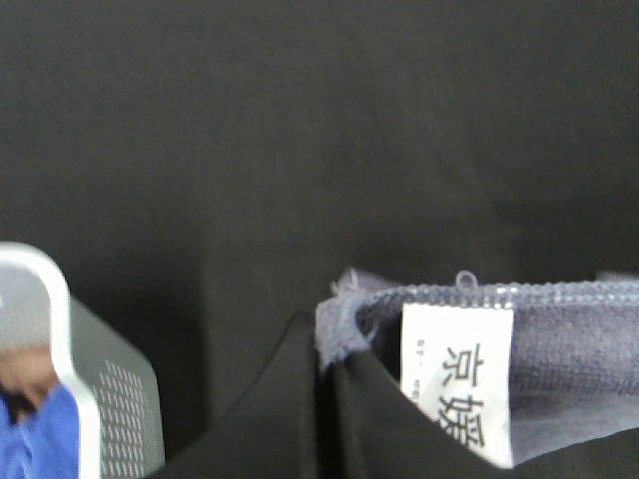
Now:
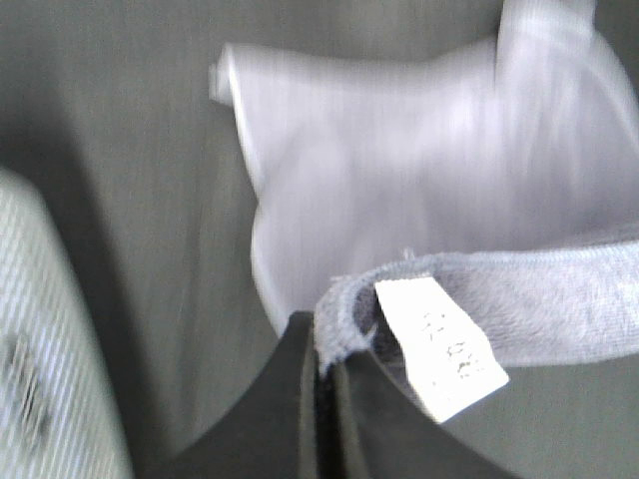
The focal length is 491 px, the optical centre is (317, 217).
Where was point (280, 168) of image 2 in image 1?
hidden
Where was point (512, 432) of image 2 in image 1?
out of view
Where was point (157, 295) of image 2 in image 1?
out of view
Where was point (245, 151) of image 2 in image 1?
hidden
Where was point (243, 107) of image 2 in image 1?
hidden
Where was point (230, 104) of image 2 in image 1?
hidden
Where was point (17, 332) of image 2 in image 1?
out of view
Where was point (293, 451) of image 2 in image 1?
on the gripper
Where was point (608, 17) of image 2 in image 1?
out of view
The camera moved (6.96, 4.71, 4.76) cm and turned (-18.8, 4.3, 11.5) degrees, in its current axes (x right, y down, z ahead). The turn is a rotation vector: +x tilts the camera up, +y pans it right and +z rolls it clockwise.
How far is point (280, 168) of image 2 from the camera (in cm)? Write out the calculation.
Match in image 1: hidden, so can't triangulate
Depth by eye ≈ 39.8 cm
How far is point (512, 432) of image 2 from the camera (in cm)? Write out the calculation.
Match in image 1: out of view, so can't triangulate
Depth by eye ≈ 35.6 cm
